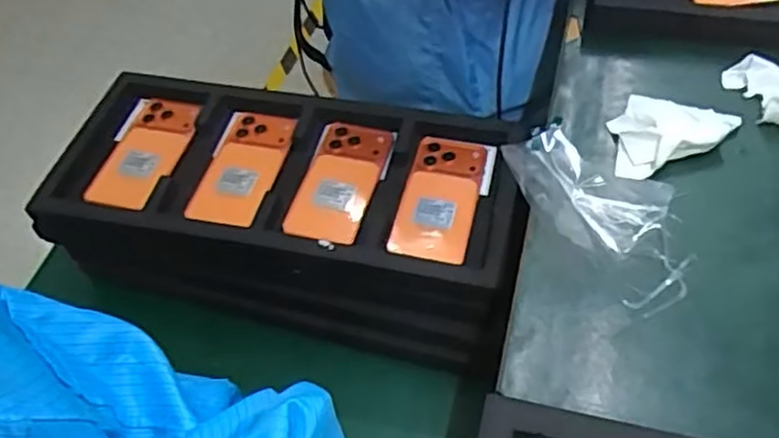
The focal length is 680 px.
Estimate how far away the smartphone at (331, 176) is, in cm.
72.7
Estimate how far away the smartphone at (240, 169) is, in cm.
74.1
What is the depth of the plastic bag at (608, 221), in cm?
53.3
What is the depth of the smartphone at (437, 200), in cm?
71.6
